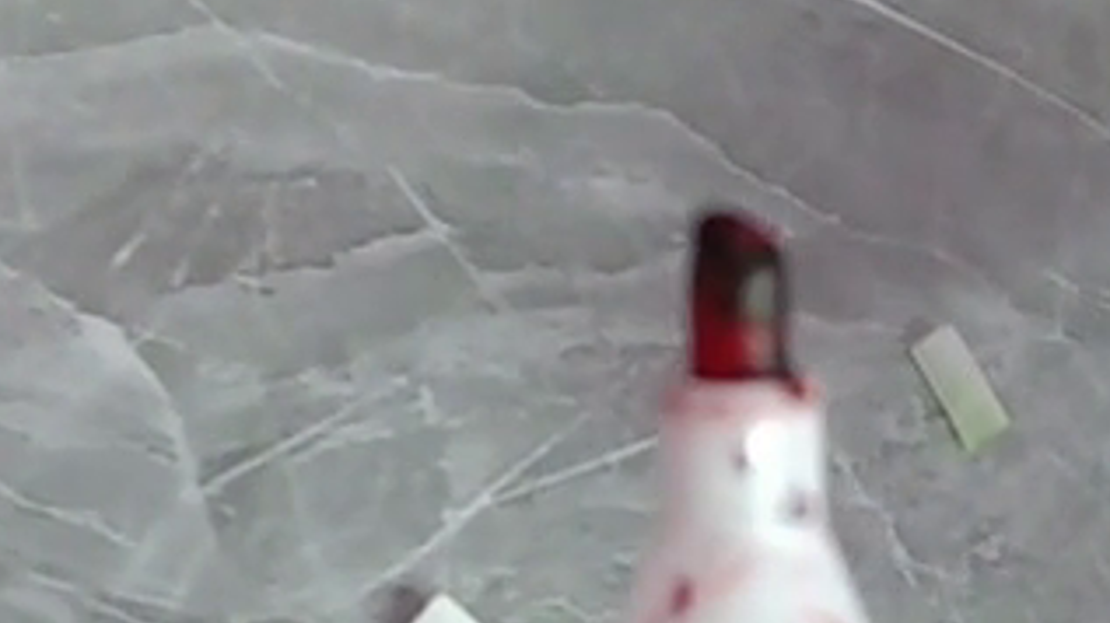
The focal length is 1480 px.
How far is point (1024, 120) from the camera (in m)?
0.550
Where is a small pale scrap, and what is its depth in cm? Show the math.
Location: (950, 362)
Edges: (932, 334), (989, 439)
Apparent size = √((989 − 932)² + (439 − 334)²) = 119 px
Actual size ≈ 3.7 cm
Depth = focal length × actual size ÷ apparent size = 1480 × 3.7 ÷ 119 = 46.0 cm
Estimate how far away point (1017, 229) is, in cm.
51.4
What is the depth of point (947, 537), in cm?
42.5
